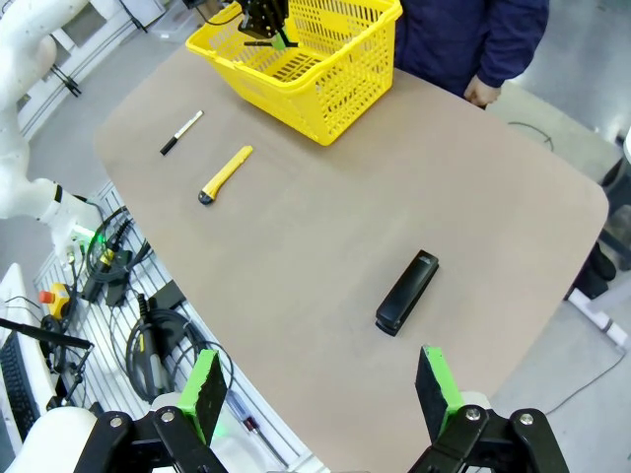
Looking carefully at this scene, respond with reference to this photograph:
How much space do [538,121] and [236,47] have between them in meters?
1.405

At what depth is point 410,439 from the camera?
0.415 meters

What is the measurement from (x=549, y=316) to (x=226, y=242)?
55.4cm

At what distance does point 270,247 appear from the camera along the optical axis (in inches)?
24.24

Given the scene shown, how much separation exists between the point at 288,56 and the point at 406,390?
2.333ft

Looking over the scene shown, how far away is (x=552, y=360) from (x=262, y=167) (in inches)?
40.58

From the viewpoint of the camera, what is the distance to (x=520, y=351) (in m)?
0.395

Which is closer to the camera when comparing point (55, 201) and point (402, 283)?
point (402, 283)

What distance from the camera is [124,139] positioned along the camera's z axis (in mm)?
965

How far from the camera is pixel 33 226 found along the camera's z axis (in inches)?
89.23

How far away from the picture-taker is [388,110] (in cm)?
60.7

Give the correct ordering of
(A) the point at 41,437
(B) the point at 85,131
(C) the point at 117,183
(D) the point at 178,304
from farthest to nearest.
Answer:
(B) the point at 85,131 → (C) the point at 117,183 → (D) the point at 178,304 → (A) the point at 41,437

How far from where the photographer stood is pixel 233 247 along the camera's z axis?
652 millimetres

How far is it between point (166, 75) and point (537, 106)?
5.228 ft

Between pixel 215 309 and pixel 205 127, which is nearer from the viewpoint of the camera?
pixel 215 309

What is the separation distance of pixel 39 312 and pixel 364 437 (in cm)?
96.5

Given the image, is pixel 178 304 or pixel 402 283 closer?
pixel 402 283

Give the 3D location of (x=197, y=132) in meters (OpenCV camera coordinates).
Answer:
(-0.276, -0.285, 0.832)

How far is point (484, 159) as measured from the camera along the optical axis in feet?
1.644

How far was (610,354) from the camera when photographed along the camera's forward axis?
2.731ft

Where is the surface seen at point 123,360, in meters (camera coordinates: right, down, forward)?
(-0.387, 0.235, 0.660)

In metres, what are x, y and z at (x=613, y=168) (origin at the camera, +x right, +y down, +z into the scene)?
(1.245, -0.322, 1.059)

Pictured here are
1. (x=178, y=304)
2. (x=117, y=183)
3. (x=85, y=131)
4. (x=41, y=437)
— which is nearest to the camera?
(x=41, y=437)
